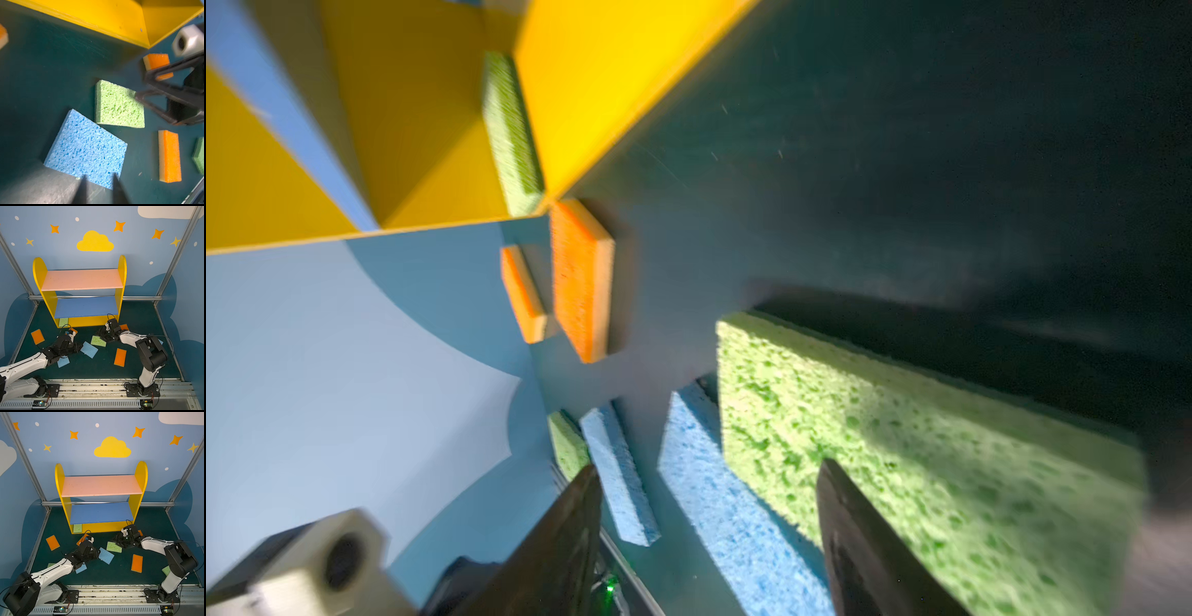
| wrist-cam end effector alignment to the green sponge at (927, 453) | right: 6.1 centimeters, up: 0.8 centimeters |
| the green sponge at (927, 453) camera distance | 9.3 centimeters |
